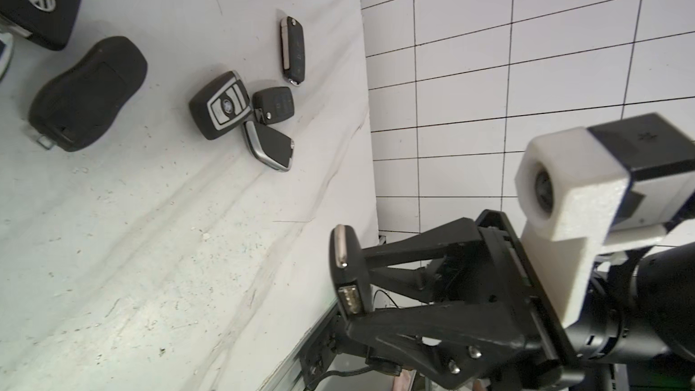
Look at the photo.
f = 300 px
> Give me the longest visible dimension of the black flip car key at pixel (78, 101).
about 7.8 centimetres
